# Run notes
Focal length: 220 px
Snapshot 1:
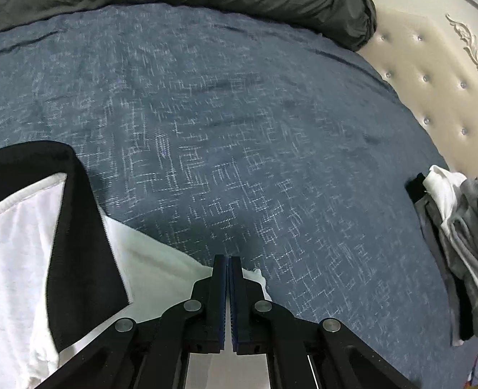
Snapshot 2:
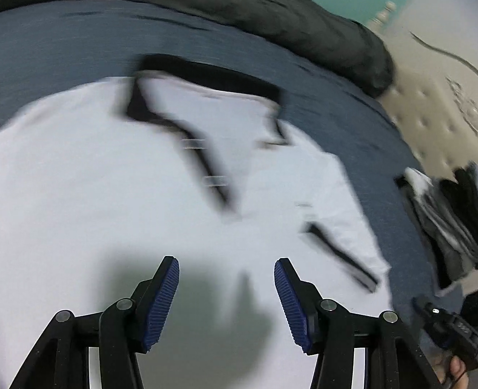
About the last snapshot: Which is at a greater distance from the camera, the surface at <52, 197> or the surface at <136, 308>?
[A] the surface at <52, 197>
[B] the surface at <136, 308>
[A]

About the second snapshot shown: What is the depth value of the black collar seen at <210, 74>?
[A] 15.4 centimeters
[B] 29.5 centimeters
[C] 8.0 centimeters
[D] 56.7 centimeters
[B]

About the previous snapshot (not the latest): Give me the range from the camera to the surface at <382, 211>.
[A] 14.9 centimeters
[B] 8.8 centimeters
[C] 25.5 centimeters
[C]

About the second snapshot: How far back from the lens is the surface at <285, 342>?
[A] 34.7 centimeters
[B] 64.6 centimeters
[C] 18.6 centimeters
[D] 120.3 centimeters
[C]

